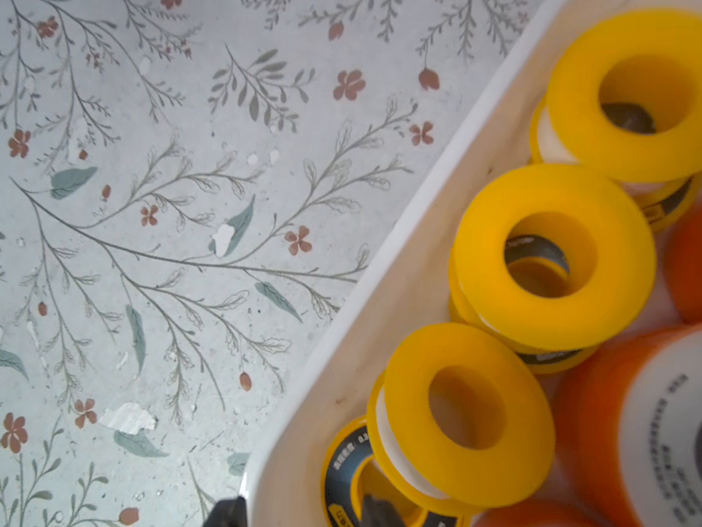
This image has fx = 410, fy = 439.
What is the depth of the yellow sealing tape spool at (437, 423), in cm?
13.7
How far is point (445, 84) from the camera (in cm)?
19.9
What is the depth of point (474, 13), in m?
0.20
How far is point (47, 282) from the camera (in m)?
0.24
